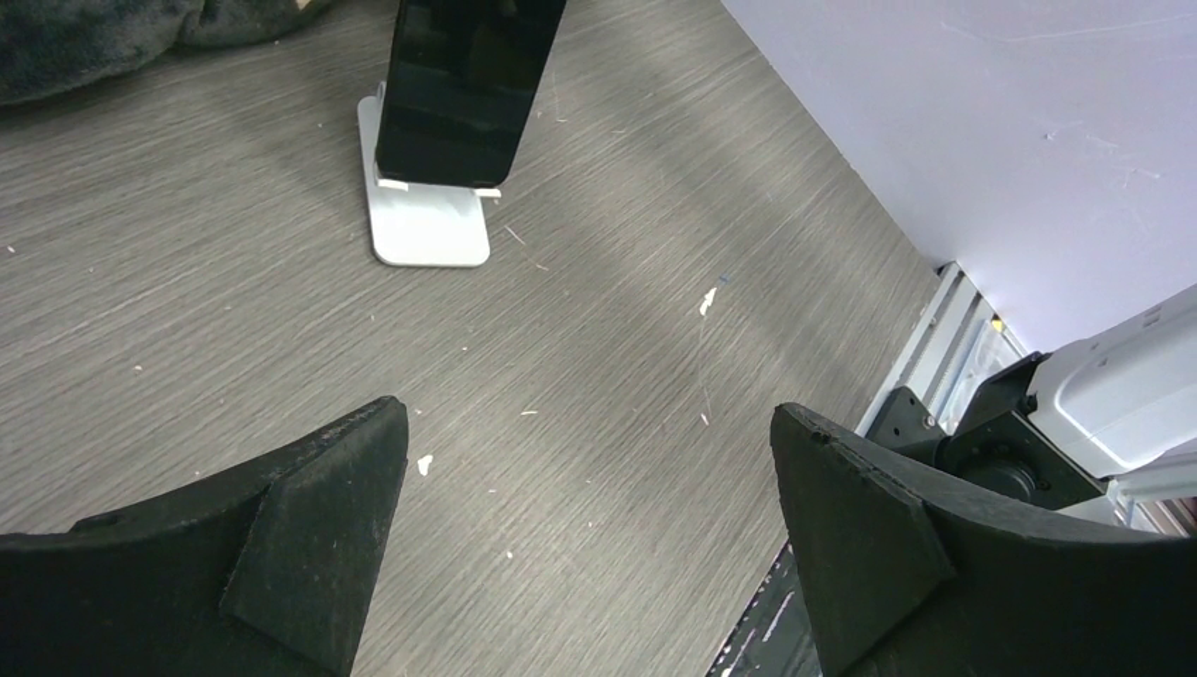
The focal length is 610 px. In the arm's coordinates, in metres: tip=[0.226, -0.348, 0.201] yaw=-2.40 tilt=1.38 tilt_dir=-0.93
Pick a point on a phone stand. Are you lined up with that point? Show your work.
Phone stand: at (425, 217)
Where the gripper would land, going straight down: (414, 534)
Error right in the image ≈ -0.022 m
Error up in the image ≈ 0.172 m
Image right, in the arm's axes = (cos(yaw), sin(yaw)) = (cos(-2.40), sin(-2.40)) = (-0.737, -0.675)
Image up, in the arm's axes = (-sin(yaw), cos(yaw)) = (0.675, -0.737)
Move = error right × image right + error up × image up = -0.022 × (-0.737, -0.675) + 0.172 × (0.675, -0.737) = (0.132, -0.112) m
Target = tip + move = (0.226, -0.348) + (0.132, -0.112) = (0.358, -0.460) m
Distance to move = √(0.132² + (-0.112)²) = 0.173 m
Lined up (within 0.02 m)? 0.173 ≥ 0.02, so no
